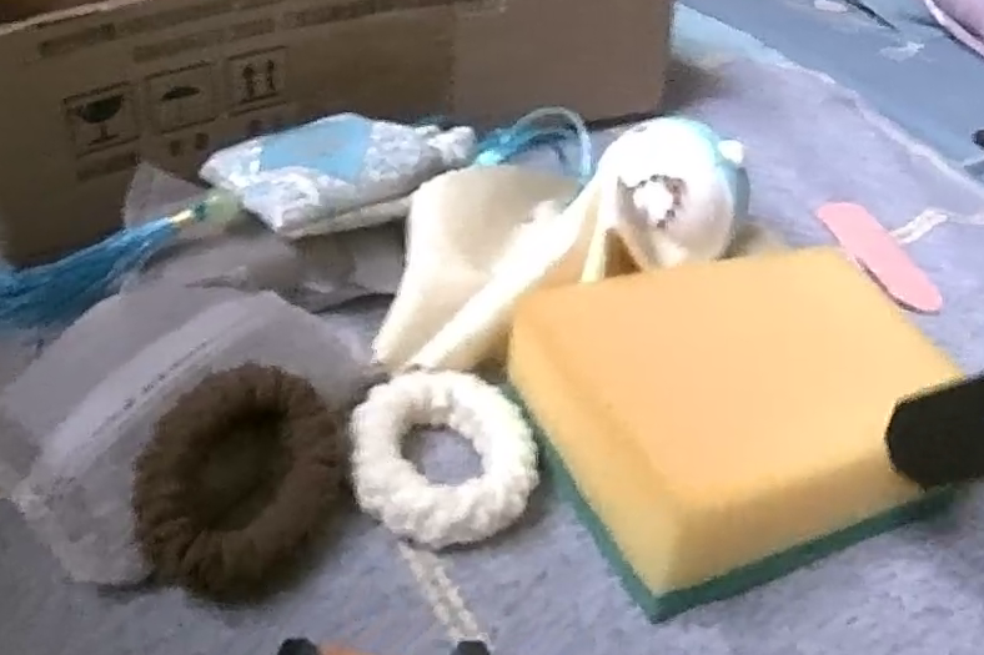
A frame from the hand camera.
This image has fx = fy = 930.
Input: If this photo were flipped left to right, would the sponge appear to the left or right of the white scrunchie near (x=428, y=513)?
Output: Left
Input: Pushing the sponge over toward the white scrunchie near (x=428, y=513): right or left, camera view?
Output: Left
